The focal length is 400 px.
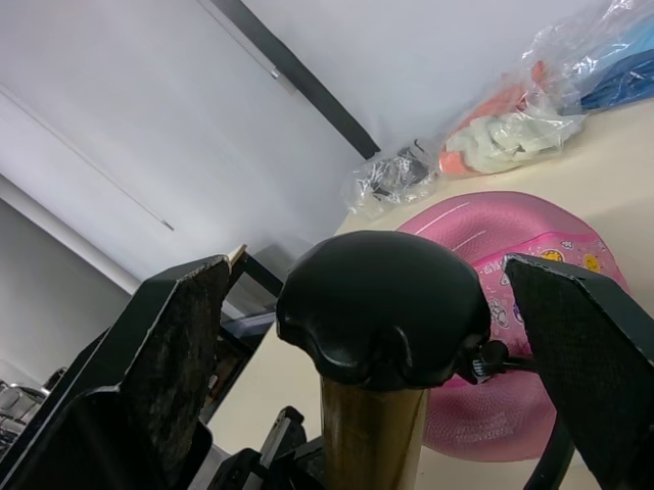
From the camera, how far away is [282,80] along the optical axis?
1.06 meters

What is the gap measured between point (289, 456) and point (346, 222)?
0.73 meters

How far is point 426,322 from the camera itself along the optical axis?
0.07m

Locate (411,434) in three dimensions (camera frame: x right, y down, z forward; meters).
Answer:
(0.021, 0.047, 0.097)

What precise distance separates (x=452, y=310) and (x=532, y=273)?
0.100 ft

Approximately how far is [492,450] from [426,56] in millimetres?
742

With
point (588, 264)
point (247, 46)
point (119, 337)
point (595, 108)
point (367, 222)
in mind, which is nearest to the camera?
point (119, 337)

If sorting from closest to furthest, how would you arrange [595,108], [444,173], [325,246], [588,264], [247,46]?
[325,246], [588,264], [595,108], [444,173], [247,46]

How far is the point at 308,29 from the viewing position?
2.976 feet

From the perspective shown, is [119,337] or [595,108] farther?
[595,108]

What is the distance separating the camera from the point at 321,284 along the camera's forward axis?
0.08m

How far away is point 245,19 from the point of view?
0.99 meters

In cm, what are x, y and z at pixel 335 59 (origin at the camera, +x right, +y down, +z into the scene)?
(1.9, -41.7, 91.9)

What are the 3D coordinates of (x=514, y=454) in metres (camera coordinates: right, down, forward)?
(0.100, 0.114, 0.210)

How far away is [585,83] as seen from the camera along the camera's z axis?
44.5 centimetres

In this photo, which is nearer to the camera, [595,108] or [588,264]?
[588,264]

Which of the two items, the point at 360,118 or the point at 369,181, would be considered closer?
the point at 369,181

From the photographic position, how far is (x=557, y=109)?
0.44 meters

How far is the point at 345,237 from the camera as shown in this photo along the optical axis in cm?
9.0

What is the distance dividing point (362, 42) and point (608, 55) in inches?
20.67

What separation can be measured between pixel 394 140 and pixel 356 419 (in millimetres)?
946

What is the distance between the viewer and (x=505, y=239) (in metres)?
0.21

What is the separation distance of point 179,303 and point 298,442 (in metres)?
0.17
